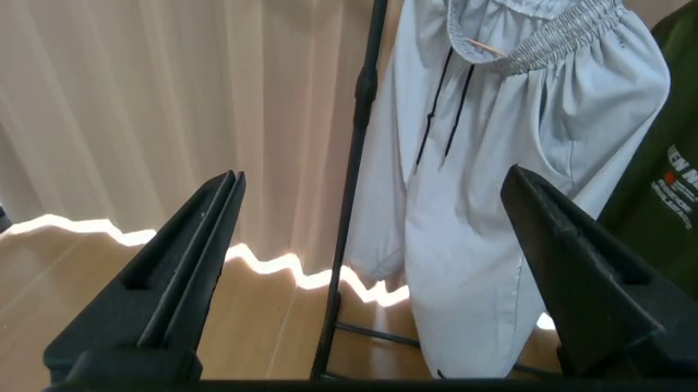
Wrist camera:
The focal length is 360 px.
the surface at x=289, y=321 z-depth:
112.5 cm
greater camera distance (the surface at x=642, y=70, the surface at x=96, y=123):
the surface at x=96, y=123
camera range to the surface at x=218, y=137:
97.5 cm
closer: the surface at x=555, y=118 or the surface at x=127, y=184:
the surface at x=555, y=118
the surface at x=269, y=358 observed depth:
102.8 cm
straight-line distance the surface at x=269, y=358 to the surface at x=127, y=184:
72.7 cm
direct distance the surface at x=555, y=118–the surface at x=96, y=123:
114.8 cm
